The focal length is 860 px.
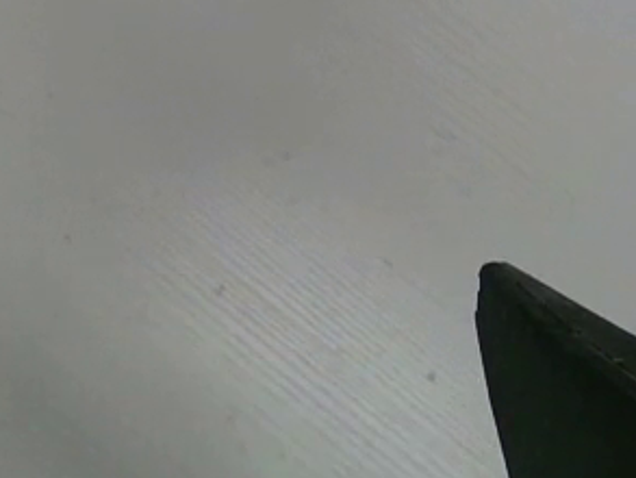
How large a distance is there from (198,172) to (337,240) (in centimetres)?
6.0

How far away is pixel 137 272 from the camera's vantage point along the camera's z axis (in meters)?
0.32

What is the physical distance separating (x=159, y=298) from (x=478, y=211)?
5.22 inches

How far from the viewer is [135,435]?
12.17 inches

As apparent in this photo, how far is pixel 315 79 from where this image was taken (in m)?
0.35

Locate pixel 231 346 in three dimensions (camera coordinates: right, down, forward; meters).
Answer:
(-0.033, 0.040, 0.322)

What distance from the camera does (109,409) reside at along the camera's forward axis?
0.31 m

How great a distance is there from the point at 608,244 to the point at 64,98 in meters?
0.23

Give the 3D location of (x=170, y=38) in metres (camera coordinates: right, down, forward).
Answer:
(-0.059, -0.081, 0.337)

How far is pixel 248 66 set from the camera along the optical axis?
342 millimetres

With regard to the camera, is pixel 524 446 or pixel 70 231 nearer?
pixel 524 446

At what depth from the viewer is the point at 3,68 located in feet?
1.05

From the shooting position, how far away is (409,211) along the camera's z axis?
0.35 metres

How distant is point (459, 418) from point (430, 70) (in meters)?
0.14

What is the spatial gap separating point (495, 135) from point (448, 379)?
0.10 m

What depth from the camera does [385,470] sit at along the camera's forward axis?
327 millimetres

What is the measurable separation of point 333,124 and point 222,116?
0.04 m

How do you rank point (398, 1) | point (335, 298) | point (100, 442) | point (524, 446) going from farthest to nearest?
point (398, 1) → point (335, 298) → point (100, 442) → point (524, 446)

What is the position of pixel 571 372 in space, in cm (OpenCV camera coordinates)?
(3.0, 1.6, 10.7)

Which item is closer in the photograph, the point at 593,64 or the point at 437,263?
the point at 437,263

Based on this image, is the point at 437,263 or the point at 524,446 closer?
the point at 524,446

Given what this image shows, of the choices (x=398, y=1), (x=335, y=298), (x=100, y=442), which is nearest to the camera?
(x=100, y=442)

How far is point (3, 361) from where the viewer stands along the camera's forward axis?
303mm
